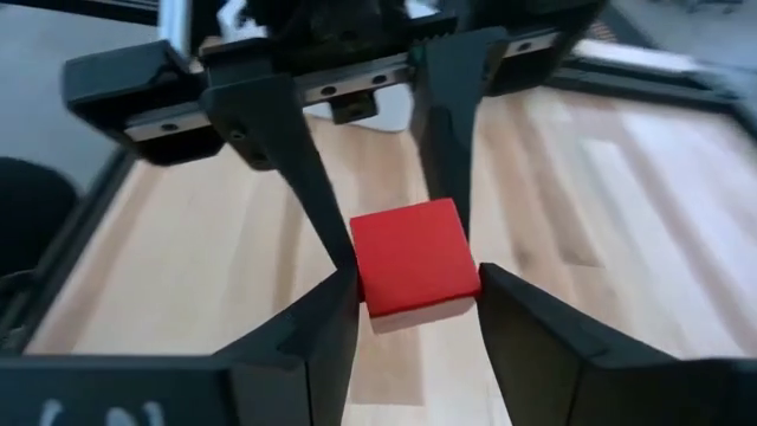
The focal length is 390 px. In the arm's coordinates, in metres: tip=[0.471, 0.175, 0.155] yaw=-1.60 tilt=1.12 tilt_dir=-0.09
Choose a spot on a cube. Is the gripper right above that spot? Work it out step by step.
Cube: pixel (413, 256)
Going straight down, the gripper lands at: (421, 281)
Gap right in the picture ~ -0.004 m
Gap up in the picture ~ 0.002 m
Picture right, in the arm's axes = (cos(yaw), sin(yaw)) = (cos(-1.60), sin(-1.60)) = (-0.029, -1.000)
Picture up, in the arm's axes = (-sin(yaw), cos(yaw)) = (1.000, -0.029)
Move = gap right * picture right + gap up * picture up = -0.004 * (-0.029, -1.000) + 0.002 * (1.000, -0.029) = (0.002, 0.004) m
Goal = tip + move = (0.471, 0.175) + (0.002, 0.004) = (0.473, 0.179) m
Length of the move = sqrt(0.002**2 + 0.004**2) = 0.004 m
Lined up (within 0.02 m)? 0.004 < 0.02, so yes
